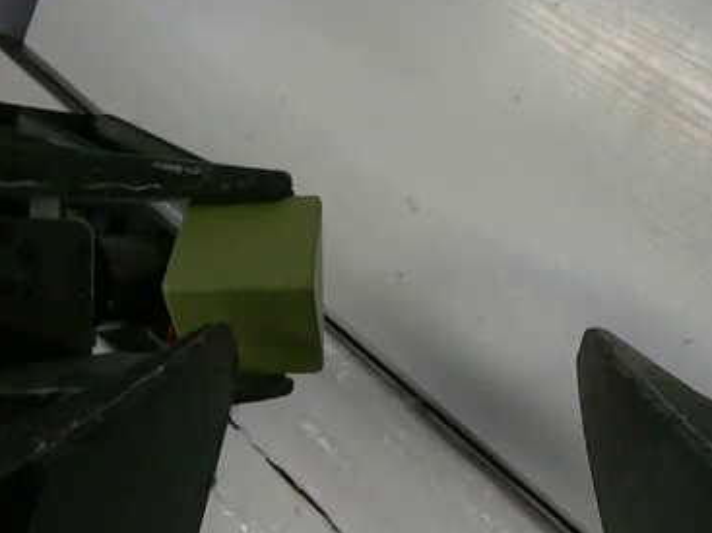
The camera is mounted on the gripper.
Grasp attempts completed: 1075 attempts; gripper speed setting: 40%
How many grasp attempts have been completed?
1075 attempts
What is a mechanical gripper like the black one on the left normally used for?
Grasping and moving objects
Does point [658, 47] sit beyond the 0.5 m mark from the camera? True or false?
false
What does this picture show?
A black gripper on the left holds a green block over a pale, scuffed surface, with two dark fingers at the bottom edges of the view.
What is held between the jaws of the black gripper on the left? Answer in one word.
Block
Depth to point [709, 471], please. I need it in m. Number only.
0.076
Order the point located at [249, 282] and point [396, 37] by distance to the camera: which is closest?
point located at [249, 282]
